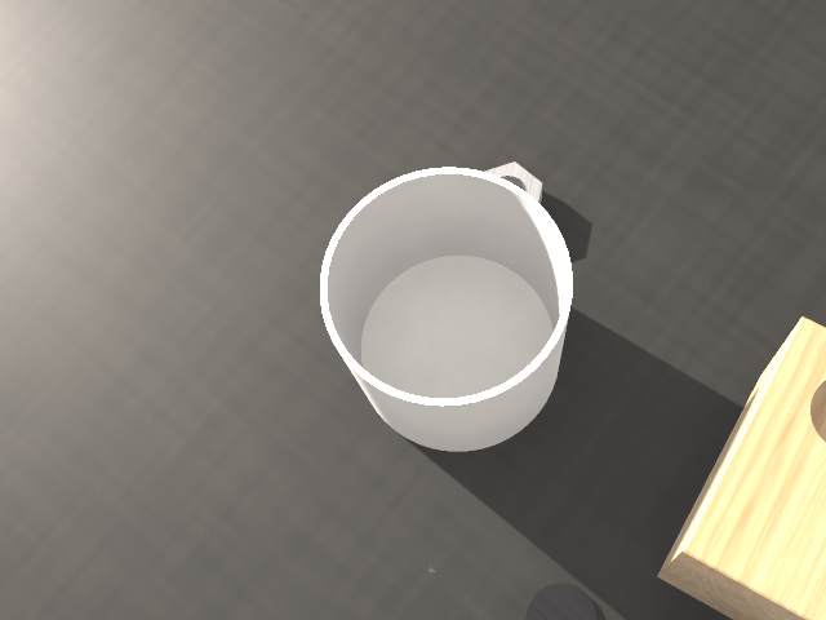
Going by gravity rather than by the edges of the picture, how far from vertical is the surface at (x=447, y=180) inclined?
2°
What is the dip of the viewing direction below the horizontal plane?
71°
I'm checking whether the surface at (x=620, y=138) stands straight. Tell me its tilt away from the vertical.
90°
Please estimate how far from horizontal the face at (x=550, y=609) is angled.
0°
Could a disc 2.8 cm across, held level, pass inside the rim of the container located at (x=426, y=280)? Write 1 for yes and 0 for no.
1
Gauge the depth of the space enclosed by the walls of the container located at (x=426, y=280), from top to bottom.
5.4 cm
